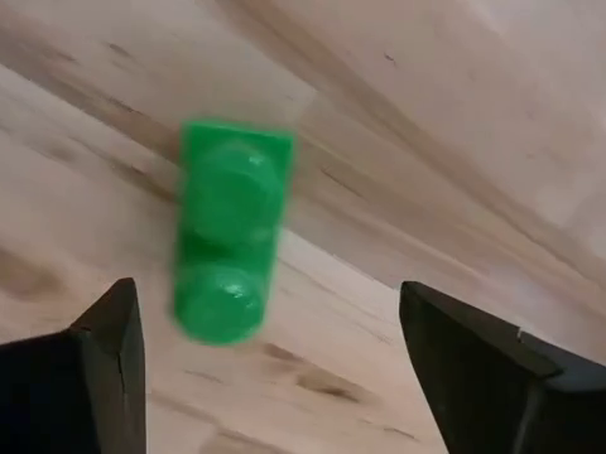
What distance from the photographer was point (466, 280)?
161 millimetres

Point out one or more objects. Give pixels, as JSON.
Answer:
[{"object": "block", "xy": [229, 233]}]

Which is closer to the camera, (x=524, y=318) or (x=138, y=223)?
(x=138, y=223)

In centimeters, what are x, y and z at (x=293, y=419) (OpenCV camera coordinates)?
(-0.4, 8.4, 17.8)

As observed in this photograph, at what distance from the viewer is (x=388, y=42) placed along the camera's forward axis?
126 mm

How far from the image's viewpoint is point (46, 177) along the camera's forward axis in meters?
0.13

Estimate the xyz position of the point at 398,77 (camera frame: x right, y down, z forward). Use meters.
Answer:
(0.030, -0.047, 0.131)

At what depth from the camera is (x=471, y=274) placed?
0.16 m

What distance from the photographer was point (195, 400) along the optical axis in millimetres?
169

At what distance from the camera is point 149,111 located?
12.6 centimetres

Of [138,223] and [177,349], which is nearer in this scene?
[138,223]

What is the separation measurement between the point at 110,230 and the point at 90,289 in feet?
0.08

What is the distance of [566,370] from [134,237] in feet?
0.41

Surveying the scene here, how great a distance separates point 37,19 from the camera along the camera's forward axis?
4.45 inches

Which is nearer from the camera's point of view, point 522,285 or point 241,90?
point 241,90

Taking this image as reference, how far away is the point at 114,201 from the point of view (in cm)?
13.5

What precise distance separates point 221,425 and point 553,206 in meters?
0.16

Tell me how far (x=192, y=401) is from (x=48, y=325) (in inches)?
2.55
